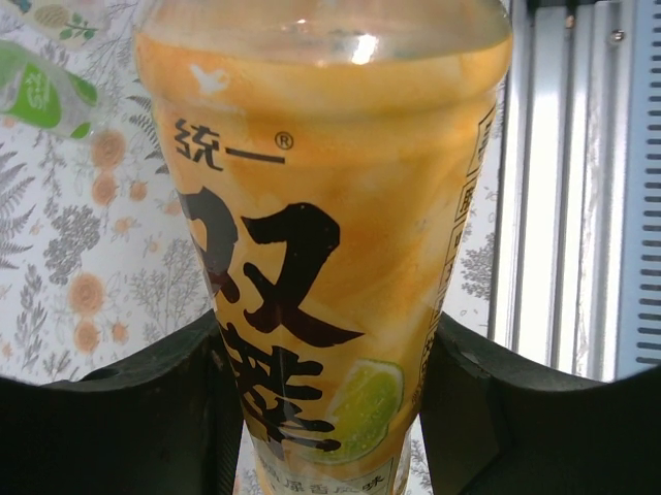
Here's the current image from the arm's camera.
What distance is point [603, 42] from the camera at? A rough figure will do. -> Roughly 317 mm.
What's the depth of point [508, 132] in this frame? A rough figure will do. -> Roughly 328 mm.
Between point [279, 430] and point [608, 80], which is at greater depth? -> Point [608, 80].
the depth at the bottle seen at [320, 257]? A rough figure will do. -> Roughly 63 mm.
Compare the depth of point [268, 345] and point [56, 177]. Which is farther? -> Point [56, 177].
How far does point [380, 469] lie from the point of view of this shot? A rough figure will do. -> Roughly 107 mm.
